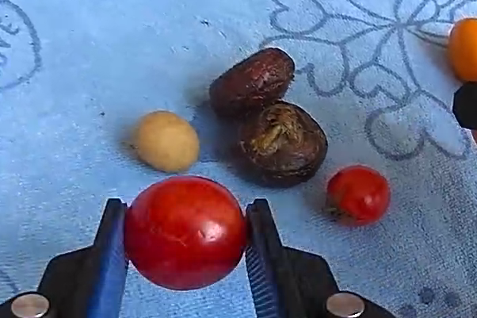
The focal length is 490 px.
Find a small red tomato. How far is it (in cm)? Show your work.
Location: (186, 226)
Opposite edges: (185, 176), (185, 289)
Span in the image = 289 - 176 = 113 px
Physical span ≈ 2.7 cm
Depth = focal length · physical span / span in the image = 490 · 2.7 / 113 = 11.7 cm
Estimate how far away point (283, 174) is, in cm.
19.5
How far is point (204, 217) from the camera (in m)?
0.108
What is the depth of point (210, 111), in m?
0.236
